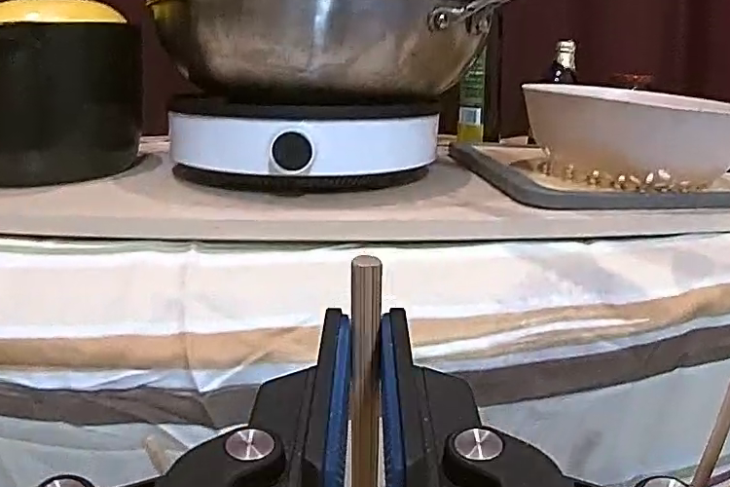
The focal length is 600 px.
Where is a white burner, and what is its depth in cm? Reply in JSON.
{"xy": [303, 151], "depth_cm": 44.3}
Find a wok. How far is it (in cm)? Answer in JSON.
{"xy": [303, 36], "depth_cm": 43.0}
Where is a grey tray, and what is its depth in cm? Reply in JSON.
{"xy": [497, 172], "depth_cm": 53.8}
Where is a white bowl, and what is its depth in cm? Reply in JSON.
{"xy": [589, 129], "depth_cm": 47.7}
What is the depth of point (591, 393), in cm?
37.3
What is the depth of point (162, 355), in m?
0.341
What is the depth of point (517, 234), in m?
0.440
